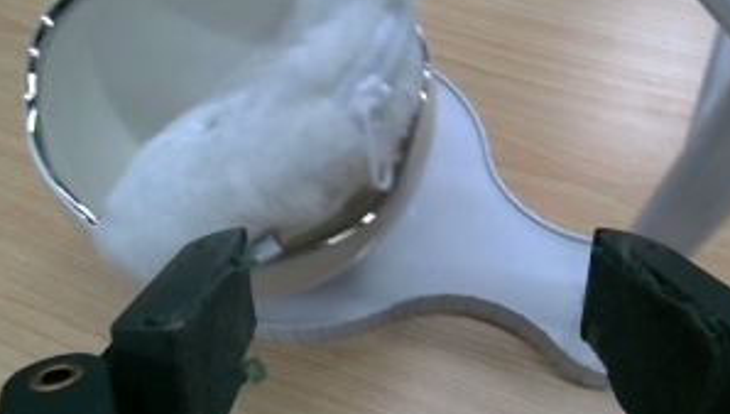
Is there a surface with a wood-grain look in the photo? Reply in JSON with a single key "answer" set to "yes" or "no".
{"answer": "yes"}

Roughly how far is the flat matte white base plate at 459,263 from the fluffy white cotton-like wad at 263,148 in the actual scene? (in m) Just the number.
0.122

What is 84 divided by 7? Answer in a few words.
It is 12.

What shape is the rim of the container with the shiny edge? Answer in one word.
Round

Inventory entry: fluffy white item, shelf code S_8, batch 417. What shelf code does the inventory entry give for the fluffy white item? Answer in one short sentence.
The shelf code is S_8.

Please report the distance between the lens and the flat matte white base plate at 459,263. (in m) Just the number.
0.219

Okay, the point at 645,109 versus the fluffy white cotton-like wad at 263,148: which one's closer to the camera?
fluffy white cotton-like wad at 263,148

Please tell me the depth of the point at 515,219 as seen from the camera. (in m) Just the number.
0.231

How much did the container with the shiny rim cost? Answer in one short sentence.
I can't tell its price from the photo.

